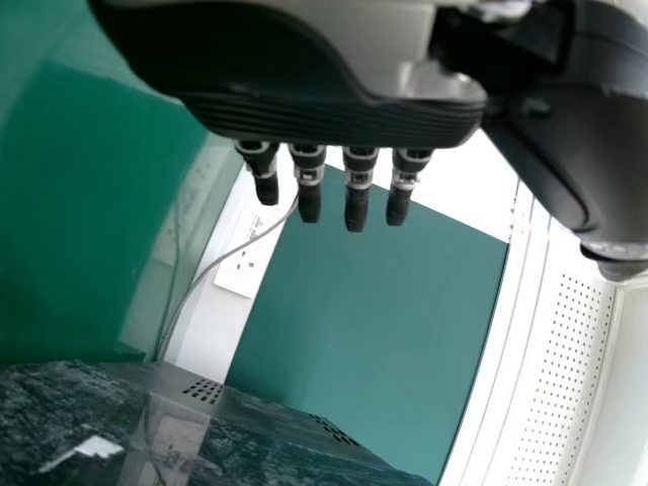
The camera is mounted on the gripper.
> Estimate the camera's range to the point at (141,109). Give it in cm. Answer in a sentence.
The range from the camera to the point at (141,109) is 24.0 cm.
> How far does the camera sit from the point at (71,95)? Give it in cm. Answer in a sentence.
The distance between the lens and the point at (71,95) is 16.1 cm.
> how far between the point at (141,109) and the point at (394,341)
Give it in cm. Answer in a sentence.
The real-world distance between the point at (141,109) and the point at (394,341) is approximately 52.0 cm.
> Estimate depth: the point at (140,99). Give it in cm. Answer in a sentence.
The point at (140,99) appears at a camera distance of 23.3 cm.
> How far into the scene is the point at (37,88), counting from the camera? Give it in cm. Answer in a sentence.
From where the picture was taken, the point at (37,88) is about 13.7 cm away.
